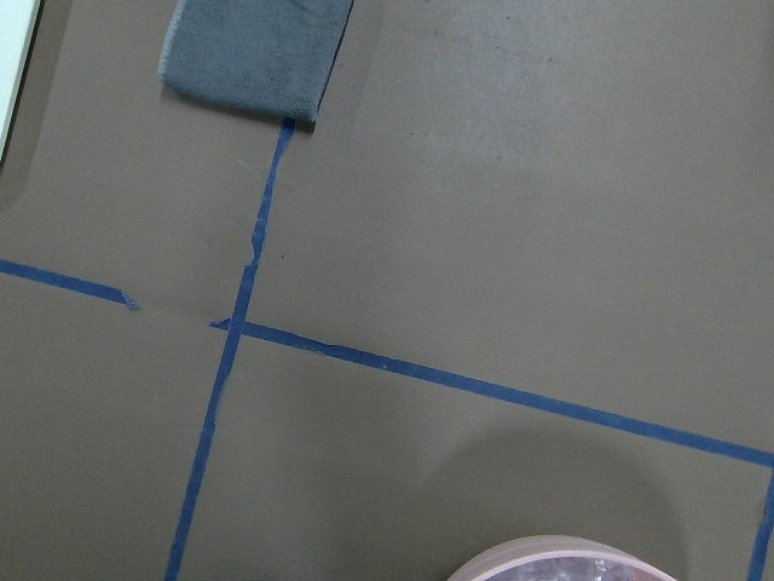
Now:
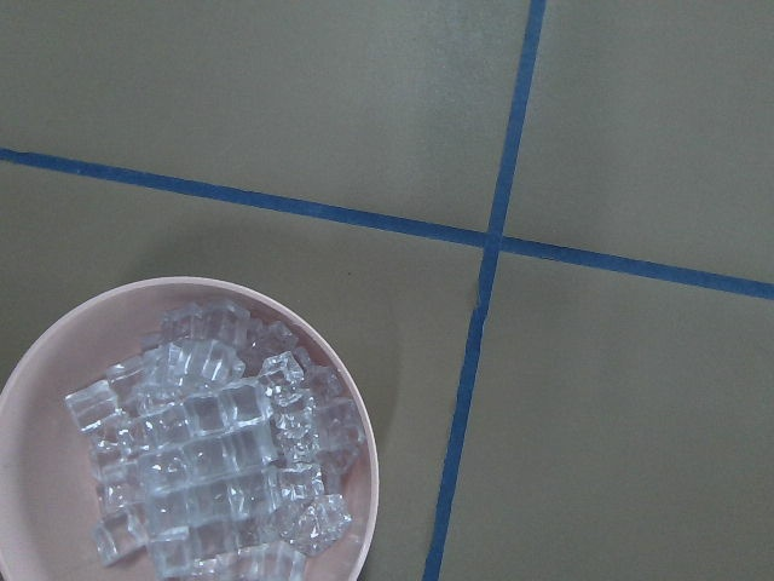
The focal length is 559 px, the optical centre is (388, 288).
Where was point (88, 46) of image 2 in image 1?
[397, 245]
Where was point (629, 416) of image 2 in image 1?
out of view
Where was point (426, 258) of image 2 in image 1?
[718, 473]
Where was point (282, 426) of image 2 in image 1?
out of view
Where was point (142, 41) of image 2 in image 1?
[450, 245]
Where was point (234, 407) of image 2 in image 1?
out of view
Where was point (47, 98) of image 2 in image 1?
[355, 293]
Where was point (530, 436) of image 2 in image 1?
out of view
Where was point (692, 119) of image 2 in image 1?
out of view
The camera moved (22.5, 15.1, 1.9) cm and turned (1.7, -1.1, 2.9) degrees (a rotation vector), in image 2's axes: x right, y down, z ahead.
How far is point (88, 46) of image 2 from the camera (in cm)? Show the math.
Match in image 1: (397, 245)
Lens distortion: small
Without the rotation = (397, 245) rotated by (-1.7, 1.1, -2.9) degrees = (406, 261)
Parallax in x = 406 - 88 = 318 px
Pixels from centre = 406 - 388 = 18 px
Depth = (focal length × move right - pixels from centre × move ahead) / parallax = (559 × 22.5 - 18 × 1.9) / 318 = (12577.5 - 34.2) / 318 = 12543.3 / 318 = 39.4 cm
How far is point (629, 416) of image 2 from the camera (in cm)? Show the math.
Match in image 1: out of view, so can't triangulate
Depth by eye ≈ 35.9 cm
